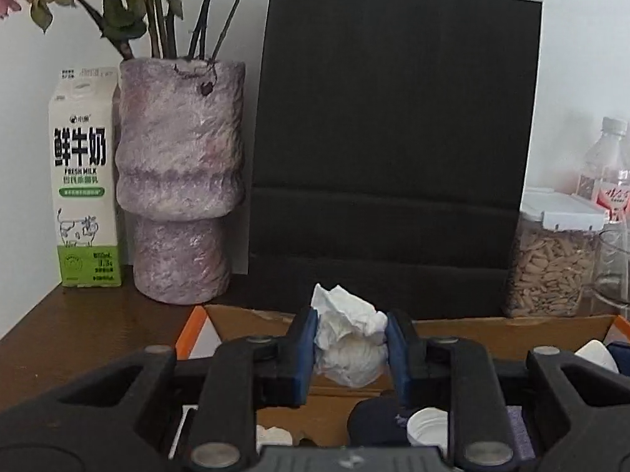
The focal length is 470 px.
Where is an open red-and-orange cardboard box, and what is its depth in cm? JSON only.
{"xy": [482, 327], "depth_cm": 32.6}
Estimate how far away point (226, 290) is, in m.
0.481
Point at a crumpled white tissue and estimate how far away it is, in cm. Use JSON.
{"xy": [348, 335], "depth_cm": 13.3}
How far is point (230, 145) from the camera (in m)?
0.431
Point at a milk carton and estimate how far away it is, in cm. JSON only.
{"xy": [83, 177], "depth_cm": 42.0}
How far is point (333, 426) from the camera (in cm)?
29.9
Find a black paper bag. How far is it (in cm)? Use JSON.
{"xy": [394, 135], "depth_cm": 41.7}
